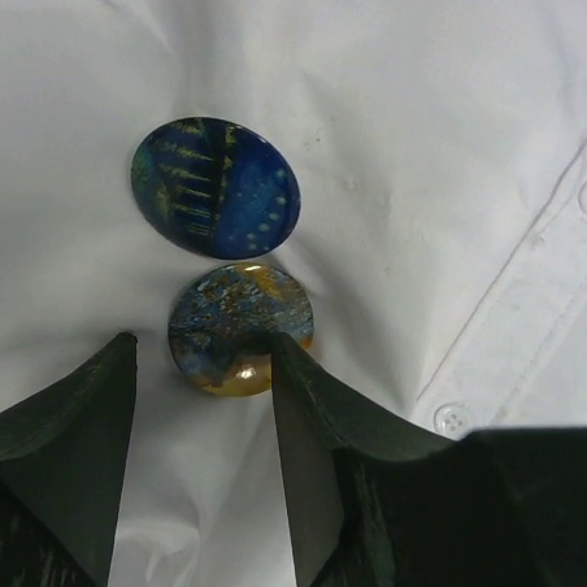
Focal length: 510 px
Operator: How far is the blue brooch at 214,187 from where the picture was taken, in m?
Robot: The blue brooch at 214,187 sits about 0.133 metres away.
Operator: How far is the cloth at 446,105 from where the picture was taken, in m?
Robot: The cloth at 446,105 sits about 0.146 metres away.
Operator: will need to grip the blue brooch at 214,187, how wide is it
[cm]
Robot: 4.7 centimetres or so.
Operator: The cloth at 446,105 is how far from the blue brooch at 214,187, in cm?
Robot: Around 7.3 centimetres.
